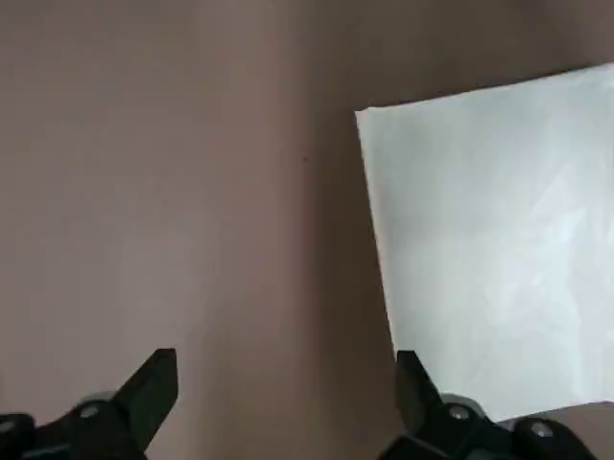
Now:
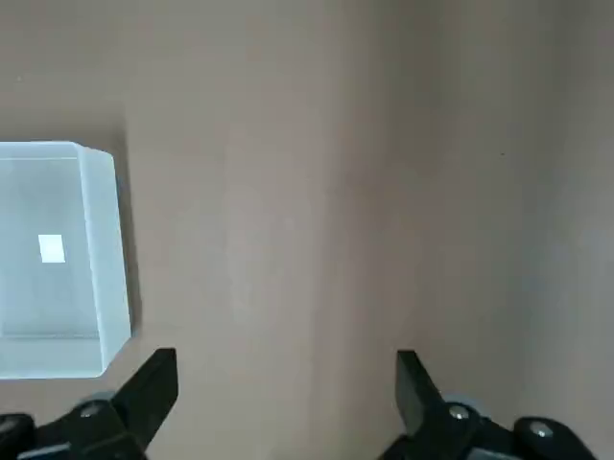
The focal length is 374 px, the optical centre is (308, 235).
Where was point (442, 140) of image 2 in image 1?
[228, 154]
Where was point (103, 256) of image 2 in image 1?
out of view
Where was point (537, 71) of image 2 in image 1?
[331, 57]
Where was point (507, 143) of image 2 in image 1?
[309, 148]
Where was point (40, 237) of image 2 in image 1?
out of view
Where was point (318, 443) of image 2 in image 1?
out of view
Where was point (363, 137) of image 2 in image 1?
[127, 163]
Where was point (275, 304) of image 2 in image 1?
[59, 379]
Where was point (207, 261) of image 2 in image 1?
out of view
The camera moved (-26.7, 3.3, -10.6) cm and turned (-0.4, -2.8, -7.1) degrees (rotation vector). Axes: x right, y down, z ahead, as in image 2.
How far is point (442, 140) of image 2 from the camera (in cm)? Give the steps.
Same point in image 1: (228, 154)
Lens distortion: small
With the camera's turn undone = (228, 154) rotated by (0.4, 2.8, 7.1) degrees = (257, 144)
Disparity in x = 257 - 442 = -185 px
Pixels from centre = 257 - 308 = -51 px
Depth = (focal length · move right - pixels from centre · move ahead) / disparity = (374 · (-26.7) - (-51) · (-10.6)) / (-185) = (-9985.8 - 540.6) / (-185) = -10526.4 / (-185) = 56.9 cm
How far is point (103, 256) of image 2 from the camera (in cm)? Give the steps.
Same point in image 1: out of view, so can't triangulate
Estimated depth ≈ 51.6 cm
